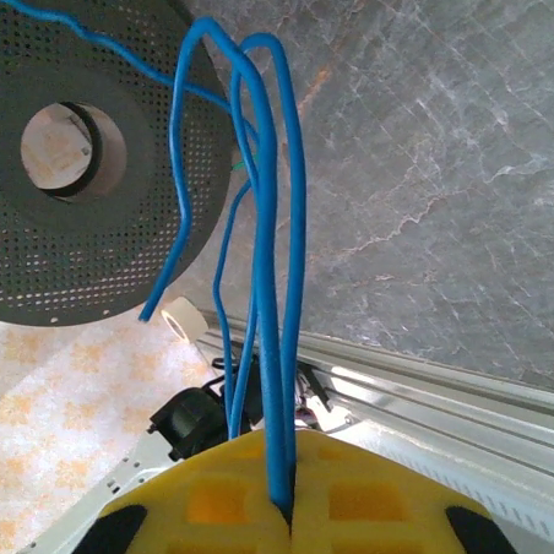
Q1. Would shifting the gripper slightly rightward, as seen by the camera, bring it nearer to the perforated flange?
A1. no

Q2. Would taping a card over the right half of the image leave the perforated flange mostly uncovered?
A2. yes

